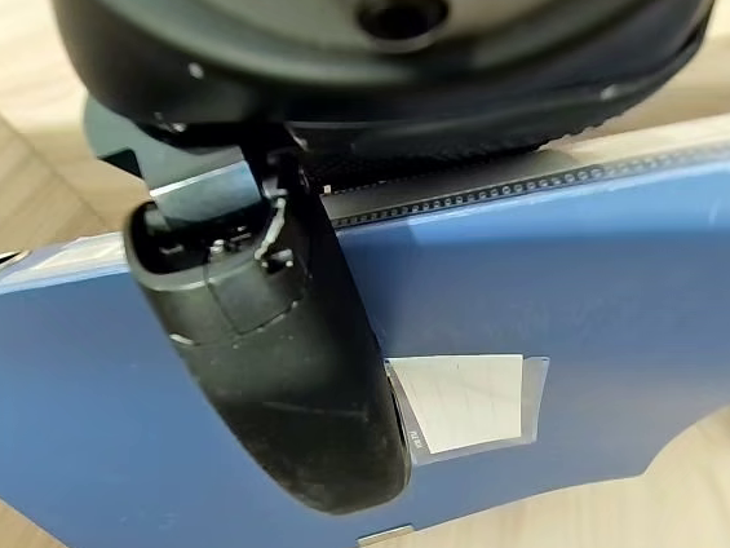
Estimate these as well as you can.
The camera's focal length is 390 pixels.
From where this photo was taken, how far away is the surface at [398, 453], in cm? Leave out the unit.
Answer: 9.0
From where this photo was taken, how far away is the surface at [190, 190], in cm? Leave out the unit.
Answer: 5.9
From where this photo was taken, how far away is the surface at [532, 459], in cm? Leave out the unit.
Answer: 17.4
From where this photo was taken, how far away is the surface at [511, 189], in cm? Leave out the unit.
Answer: 8.1
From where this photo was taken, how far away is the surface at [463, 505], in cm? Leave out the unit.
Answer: 20.5
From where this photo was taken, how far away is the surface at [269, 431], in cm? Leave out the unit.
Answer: 6.9
